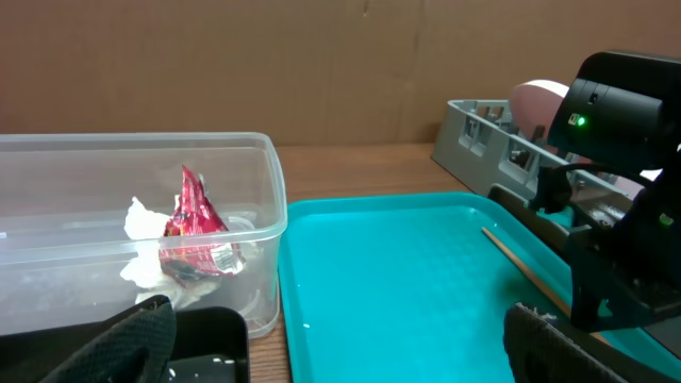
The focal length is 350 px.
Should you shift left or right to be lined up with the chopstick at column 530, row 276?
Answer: Right, judging by the image.
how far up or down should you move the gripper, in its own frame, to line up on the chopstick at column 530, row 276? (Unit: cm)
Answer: The gripper should go 16.8 centimetres down.
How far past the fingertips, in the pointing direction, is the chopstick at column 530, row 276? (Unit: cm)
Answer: 21.9 centimetres ahead.
